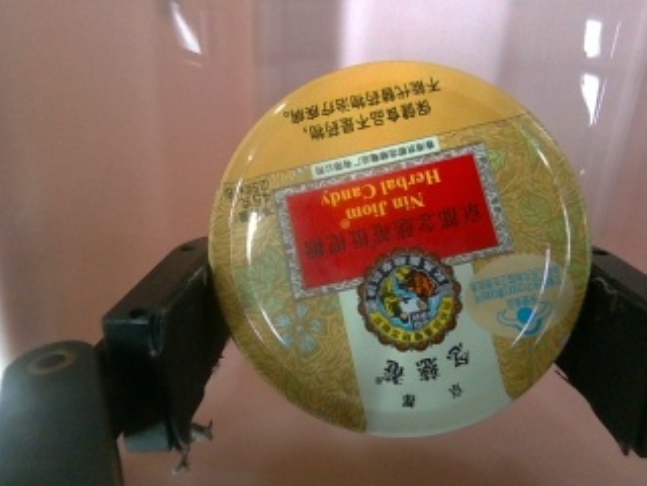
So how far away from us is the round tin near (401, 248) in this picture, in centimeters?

7.8 centimetres

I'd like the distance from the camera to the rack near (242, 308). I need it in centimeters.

Can't see any rack

